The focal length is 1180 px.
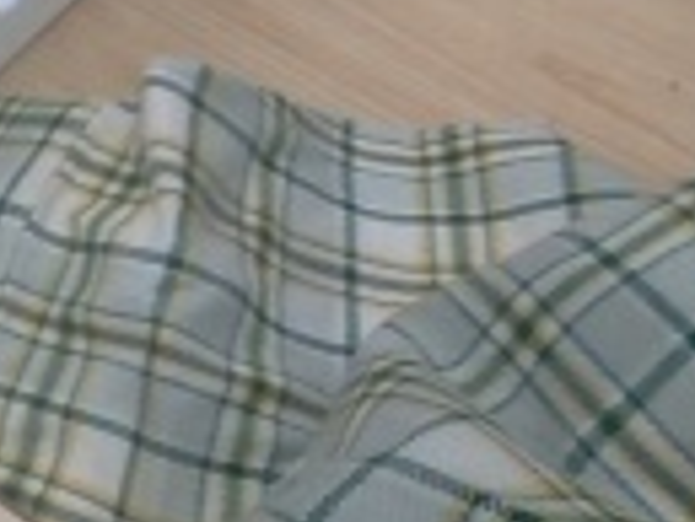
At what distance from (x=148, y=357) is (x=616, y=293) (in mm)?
76

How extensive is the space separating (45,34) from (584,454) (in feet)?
0.53

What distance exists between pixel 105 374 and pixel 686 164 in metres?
0.13

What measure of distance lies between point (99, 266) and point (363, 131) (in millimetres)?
71

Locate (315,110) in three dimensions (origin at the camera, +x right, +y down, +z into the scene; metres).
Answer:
(-0.008, -0.033, 0.258)

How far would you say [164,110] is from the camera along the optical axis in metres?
0.21

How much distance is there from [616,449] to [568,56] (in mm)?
137

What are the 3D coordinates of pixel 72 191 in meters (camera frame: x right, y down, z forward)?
(-0.052, -0.013, 0.218)

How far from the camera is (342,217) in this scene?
0.23 meters

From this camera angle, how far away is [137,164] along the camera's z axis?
0.21 m

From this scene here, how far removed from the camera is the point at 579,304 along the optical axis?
168 mm

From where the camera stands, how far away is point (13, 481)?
198mm

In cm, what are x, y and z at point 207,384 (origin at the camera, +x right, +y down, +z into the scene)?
(-2.4, 2.1, 19.4)

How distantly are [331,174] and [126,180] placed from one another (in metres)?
0.04

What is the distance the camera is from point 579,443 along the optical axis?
0.16 m

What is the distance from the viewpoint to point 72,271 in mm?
210

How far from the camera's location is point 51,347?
20.6 cm

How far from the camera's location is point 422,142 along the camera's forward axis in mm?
251
